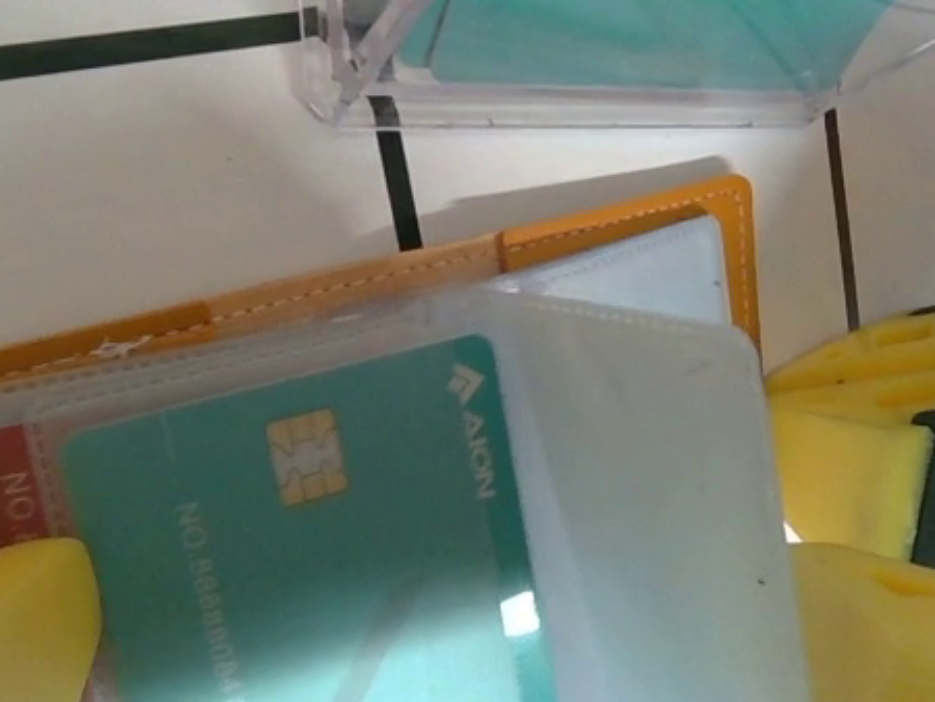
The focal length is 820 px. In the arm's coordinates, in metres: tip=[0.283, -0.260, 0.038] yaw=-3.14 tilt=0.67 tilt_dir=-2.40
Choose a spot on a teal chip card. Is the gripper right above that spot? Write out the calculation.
Teal chip card: pixel (323, 611)
Where the gripper would land: (414, 566)
Offset right in the picture ≈ -0.011 m
Offset up in the picture ≈ -0.005 m
Picture right, in the arm's axes = (cos(yaw), sin(yaw)) = (cos(-3.14), sin(-3.14)) = (-1.000, -0.002)
Picture up, in the arm's axes = (-sin(yaw), cos(yaw)) = (0.002, -1.000)
Move = offset right × picture right + offset up × picture up = -0.011 × (-1.000, -0.002) + (-0.005) × (0.002, -1.000) = (0.011, 0.005) m
Target = tip + move = (0.283, -0.260) + (0.011, 0.005) = (0.294, -0.255) m
Distance to move = √(0.011² + 0.005²) = 0.012 m
Lined up (within 0.02 m)? 0.012 < 0.02, so yes
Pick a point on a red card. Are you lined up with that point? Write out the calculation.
Red card: pixel (1, 495)
Where the gripper would land: (414, 566)
Offset right in the picture ≈ -0.044 m
Offset up in the picture ≈ 0.010 m
Picture right, in the arm's axes = (cos(yaw), sin(yaw)) = (cos(-3.14), sin(-3.14)) = (-1.000, -0.002)
Picture up, in the arm's axes = (-sin(yaw), cos(yaw)) = (0.002, -1.000)
Move = offset right × picture right + offset up × picture up = -0.044 × (-1.000, -0.002) + 0.010 × (0.002, -1.000) = (0.044, -0.010) m
Target = tip + move = (0.283, -0.260) + (0.044, -0.010) = (0.327, -0.270) m
Distance to move = √(0.044² + (-0.010)²) = 0.045 m
Lined up (within 0.02 m)? 0.045 ≥ 0.02, so no
